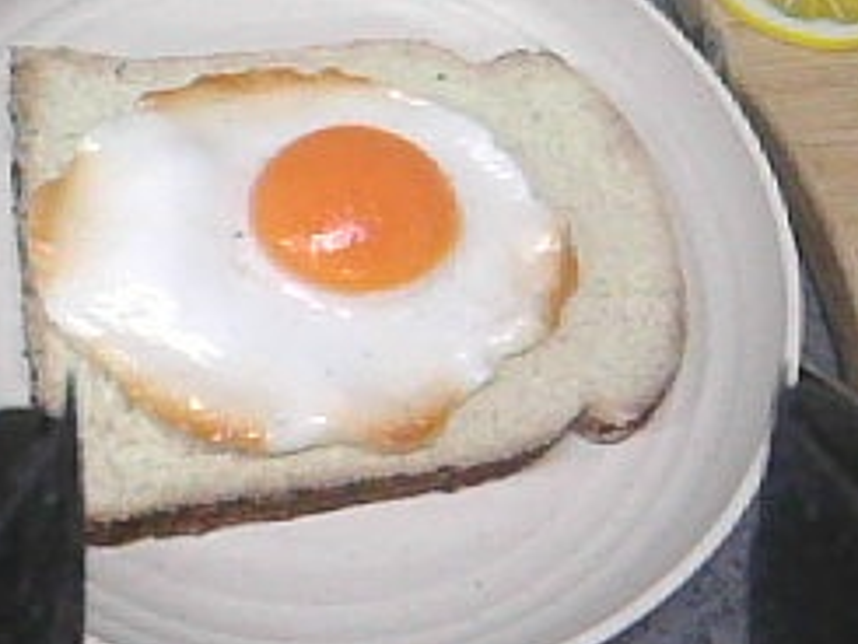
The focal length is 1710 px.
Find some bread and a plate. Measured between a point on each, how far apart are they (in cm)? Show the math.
Bread: pixel (593, 379), depth ≈ 33.9 cm
Plate: pixel (446, 596), depth ≈ 32.0 cm
Offset across the image ≈ 4.7 cm
Depth offset = 33.9 - 32.0 = 1.9 cm
Total distance = sqrt(offset across the image^2 + depth offset^2) = sqrt(4.7^2 + 1.9^2) = 5.1 cm
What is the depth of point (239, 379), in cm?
31.8
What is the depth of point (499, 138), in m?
0.36
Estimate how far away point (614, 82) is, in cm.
38.6
